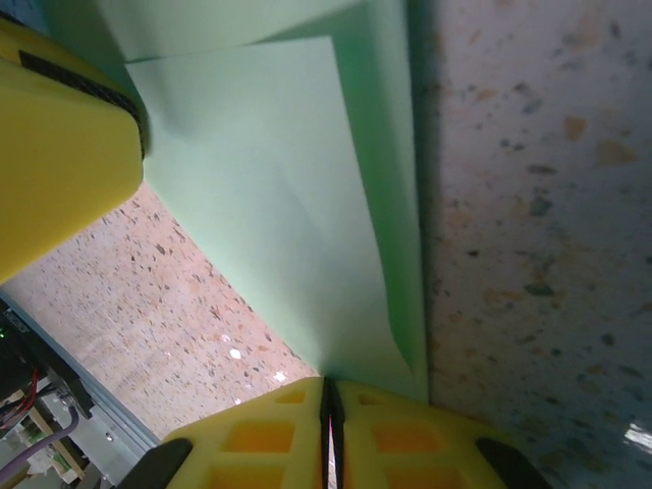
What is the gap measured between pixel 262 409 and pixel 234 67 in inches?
2.32

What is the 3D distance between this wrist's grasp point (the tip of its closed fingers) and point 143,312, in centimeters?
9.3

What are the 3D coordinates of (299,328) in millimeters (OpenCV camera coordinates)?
(-6, 18, 89)

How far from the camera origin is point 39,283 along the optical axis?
0.247 meters

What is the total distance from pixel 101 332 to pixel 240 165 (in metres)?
0.183

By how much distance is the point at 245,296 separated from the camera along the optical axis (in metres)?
0.097

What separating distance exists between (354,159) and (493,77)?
21 millimetres

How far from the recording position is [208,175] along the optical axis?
80mm

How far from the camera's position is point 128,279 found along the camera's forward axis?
144 millimetres

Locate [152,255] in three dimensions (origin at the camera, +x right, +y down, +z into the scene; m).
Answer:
(-0.053, 0.002, 0.120)

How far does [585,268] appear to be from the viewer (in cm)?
4.6

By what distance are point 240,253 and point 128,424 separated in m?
0.289

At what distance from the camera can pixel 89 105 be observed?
0.205ft

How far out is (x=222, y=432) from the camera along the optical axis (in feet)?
0.213

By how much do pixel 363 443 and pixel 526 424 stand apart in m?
0.027

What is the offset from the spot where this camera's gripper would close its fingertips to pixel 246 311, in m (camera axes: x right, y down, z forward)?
(-0.022, -0.019, 0.008)

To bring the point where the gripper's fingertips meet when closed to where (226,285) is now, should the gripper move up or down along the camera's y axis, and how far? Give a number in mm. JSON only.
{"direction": "up", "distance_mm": 25}

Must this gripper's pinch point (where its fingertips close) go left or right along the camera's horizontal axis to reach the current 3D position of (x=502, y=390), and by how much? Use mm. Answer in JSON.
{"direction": "right", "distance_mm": 27}

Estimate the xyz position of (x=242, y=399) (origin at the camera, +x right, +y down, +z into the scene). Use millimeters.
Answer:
(-28, 51, 133)

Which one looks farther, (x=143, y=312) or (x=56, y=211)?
(x=143, y=312)

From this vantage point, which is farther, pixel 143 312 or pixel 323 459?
pixel 143 312

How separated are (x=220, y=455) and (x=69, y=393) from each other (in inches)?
15.05

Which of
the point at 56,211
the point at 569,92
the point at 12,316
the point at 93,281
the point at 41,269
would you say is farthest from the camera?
the point at 12,316

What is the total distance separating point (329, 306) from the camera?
7.8 cm

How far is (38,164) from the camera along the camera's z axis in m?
0.057

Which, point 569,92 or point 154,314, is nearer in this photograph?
point 569,92

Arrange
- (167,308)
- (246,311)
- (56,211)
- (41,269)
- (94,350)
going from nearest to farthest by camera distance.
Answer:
(56,211), (246,311), (167,308), (41,269), (94,350)
